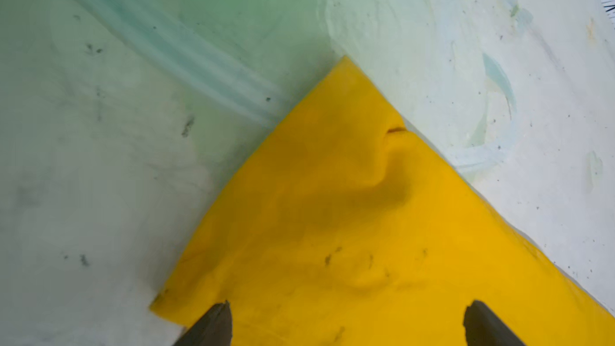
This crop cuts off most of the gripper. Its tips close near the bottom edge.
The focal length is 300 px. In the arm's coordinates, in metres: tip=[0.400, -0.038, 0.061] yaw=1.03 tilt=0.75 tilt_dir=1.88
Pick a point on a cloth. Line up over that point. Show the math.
Cloth: pixel (349, 245)
Spot straight below the gripper: (298, 286)
Offset right in the picture ≈ 0.025 m
Offset up in the picture ≈ 0.014 m
Picture right, in the arm's axes = (cos(yaw), sin(yaw)) = (cos(1.03), sin(1.03)) = (0.515, 0.857)
Picture up, in the arm's axes = (-sin(yaw), cos(yaw)) = (-0.857, 0.515)
Move = offset right * picture right + offset up * picture up = 0.025 * (0.515, 0.857) + 0.014 * (-0.857, 0.515) = (0.001, 0.029) m
Target = tip + move = (0.400, -0.038) + (0.001, 0.029) = (0.401, -0.009) m
Length of the move = sqrt(0.001^2 + 0.029^2) = 0.029 m
Lined up before moving (within 0.02 m)? 0.029 >= 0.02, so no
